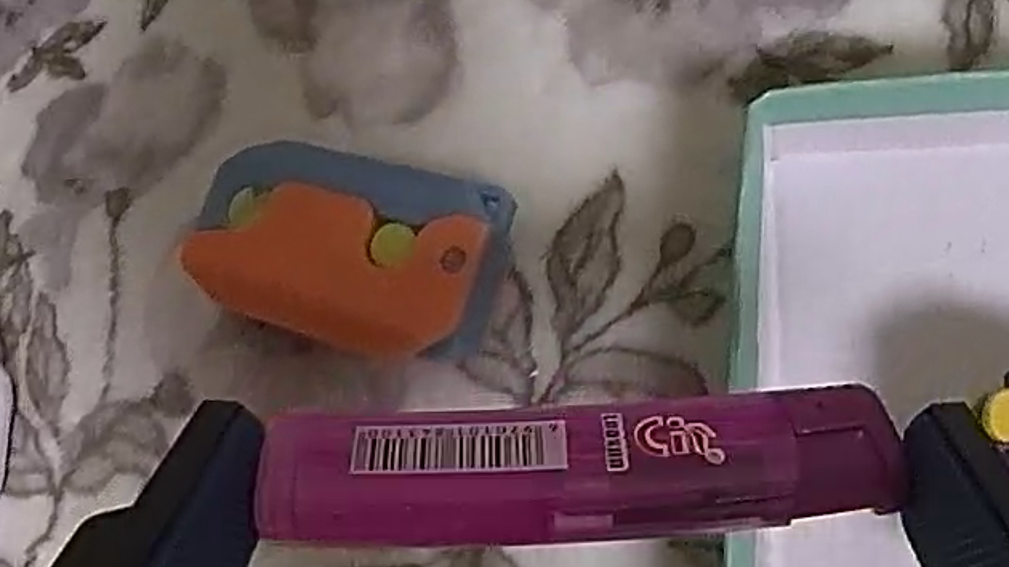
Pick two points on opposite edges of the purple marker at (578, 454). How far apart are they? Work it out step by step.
Actual size ≈ 1.6 cm
Edges: (576, 405), (582, 540)
Apparent size = √((582 − 576)² + (540 − 405)²) = 135 px
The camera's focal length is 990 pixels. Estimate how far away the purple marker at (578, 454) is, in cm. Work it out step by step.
Depth = focal length × actual size ÷ apparent size = 990 × 1.6 ÷ 135 = 11.7 cm
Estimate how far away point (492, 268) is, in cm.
21.2
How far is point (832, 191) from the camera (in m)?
0.199
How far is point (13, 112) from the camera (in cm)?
26.0
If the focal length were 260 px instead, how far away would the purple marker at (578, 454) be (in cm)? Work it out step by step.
Depth = focal length × actual size ÷ apparent size = 260 × 1.6 ÷ 135 = 3.1 cm
